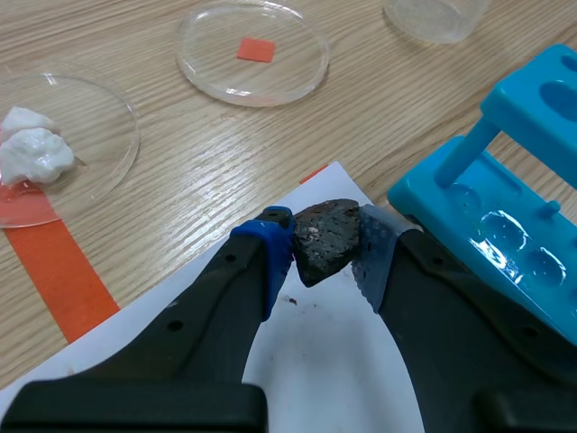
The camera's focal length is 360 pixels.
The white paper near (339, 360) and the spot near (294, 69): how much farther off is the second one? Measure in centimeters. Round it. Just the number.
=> 7
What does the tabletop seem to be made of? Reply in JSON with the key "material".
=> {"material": "wood"}
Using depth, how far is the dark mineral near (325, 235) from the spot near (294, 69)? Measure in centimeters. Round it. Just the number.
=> 14
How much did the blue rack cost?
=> I can't tell the blue rack's price from the photo.
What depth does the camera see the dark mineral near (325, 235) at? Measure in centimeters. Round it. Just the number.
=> 12
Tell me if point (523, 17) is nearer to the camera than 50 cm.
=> Yes
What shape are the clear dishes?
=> Round and shallow
